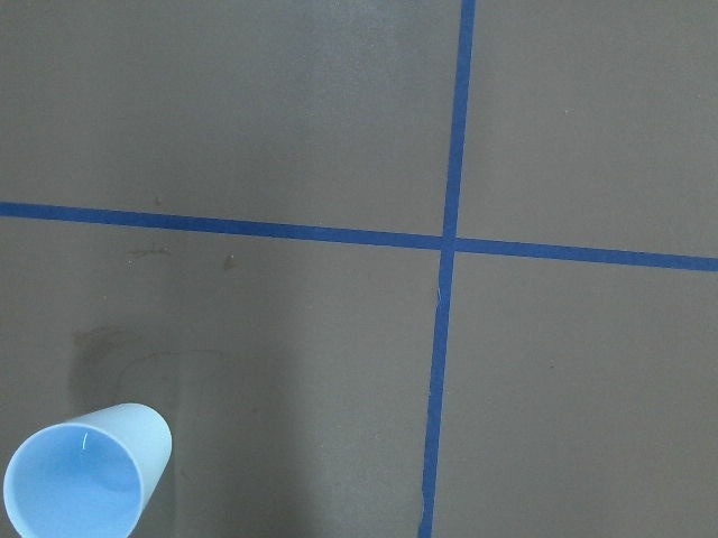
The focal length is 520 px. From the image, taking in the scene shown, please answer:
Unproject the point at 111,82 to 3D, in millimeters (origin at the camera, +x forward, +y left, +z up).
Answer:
(361, 173, 129)

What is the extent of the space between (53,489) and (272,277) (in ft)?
0.609

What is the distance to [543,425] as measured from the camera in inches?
14.77

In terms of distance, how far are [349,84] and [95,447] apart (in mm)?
305

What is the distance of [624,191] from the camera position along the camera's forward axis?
1.231 ft

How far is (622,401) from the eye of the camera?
37.7 cm

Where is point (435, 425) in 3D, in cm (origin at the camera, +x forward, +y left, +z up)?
(37.2, -5.5, -11.4)

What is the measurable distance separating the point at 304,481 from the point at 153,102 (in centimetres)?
28.9

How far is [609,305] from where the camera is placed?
1.232ft

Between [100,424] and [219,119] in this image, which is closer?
[100,424]

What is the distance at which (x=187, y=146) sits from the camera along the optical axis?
0.363m

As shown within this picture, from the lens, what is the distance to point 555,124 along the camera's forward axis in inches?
14.66

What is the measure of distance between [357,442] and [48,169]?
0.950ft

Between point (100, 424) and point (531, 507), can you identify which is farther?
point (531, 507)

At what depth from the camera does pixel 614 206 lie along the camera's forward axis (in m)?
0.375

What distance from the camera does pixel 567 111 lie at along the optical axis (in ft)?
1.223

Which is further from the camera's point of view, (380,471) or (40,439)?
(380,471)

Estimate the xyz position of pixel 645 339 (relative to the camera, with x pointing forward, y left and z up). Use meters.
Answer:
(0.377, -0.209, -0.053)

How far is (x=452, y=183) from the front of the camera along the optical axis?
37.0 centimetres

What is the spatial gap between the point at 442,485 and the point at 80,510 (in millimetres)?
238

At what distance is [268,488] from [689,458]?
1.013 feet
